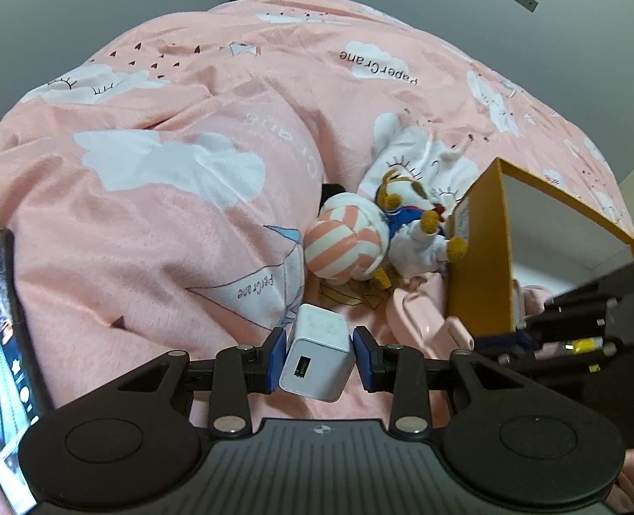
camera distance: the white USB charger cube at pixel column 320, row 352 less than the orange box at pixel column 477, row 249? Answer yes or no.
yes

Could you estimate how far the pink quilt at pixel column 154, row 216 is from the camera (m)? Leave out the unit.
0.137

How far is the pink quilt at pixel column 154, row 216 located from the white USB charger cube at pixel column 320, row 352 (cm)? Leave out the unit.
10.2

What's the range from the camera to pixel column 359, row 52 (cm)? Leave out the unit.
52.9

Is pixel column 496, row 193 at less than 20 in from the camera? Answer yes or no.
yes

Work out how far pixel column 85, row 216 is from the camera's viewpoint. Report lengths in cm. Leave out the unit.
11.9

